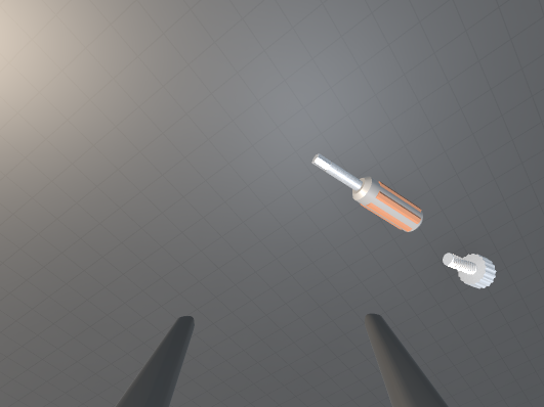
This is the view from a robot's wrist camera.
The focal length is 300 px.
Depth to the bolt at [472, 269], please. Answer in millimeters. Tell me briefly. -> Its depth is about 221 millimetres.
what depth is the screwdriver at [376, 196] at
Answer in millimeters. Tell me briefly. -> It's about 190 millimetres away.
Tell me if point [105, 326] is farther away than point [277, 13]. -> Yes
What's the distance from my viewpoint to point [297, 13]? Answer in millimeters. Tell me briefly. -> Around 162 millimetres.
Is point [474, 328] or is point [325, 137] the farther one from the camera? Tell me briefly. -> Point [474, 328] sits farther back.
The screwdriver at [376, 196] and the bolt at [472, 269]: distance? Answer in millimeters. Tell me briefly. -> The distance is about 102 millimetres.
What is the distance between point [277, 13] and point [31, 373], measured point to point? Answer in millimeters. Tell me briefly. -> ~355 millimetres
